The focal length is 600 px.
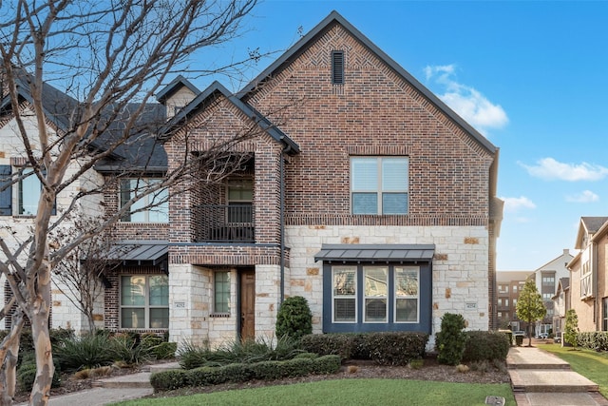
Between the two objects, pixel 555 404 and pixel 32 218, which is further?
pixel 32 218

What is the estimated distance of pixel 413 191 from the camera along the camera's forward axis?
17234mm

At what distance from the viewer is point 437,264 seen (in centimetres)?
1708

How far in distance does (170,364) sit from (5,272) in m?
9.84

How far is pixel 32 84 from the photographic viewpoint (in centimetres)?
604

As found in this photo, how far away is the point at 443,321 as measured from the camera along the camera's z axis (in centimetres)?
1418

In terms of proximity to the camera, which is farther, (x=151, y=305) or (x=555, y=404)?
(x=151, y=305)

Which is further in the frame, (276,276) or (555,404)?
(276,276)

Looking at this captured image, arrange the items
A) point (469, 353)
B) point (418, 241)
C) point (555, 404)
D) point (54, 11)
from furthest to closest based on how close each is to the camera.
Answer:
point (418, 241), point (469, 353), point (555, 404), point (54, 11)

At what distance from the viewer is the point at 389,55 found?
17.4 m

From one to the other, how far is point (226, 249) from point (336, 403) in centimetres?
727

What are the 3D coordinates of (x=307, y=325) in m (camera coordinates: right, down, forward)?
(0.09, 3.21, 15.85)

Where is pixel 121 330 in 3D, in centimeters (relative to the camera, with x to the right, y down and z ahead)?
(-574, 399, 1898)

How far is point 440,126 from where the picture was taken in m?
17.3

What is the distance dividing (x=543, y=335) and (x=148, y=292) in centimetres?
6200

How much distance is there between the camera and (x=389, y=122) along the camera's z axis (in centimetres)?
1742

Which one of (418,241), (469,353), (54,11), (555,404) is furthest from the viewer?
(418,241)

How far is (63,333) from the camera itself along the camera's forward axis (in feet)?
56.5

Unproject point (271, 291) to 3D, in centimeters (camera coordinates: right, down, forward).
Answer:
(-88, 238, 1627)

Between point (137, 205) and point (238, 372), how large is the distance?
9.05 metres

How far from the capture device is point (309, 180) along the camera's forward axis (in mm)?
17422

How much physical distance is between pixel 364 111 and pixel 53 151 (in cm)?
876

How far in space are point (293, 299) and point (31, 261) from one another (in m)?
10.3
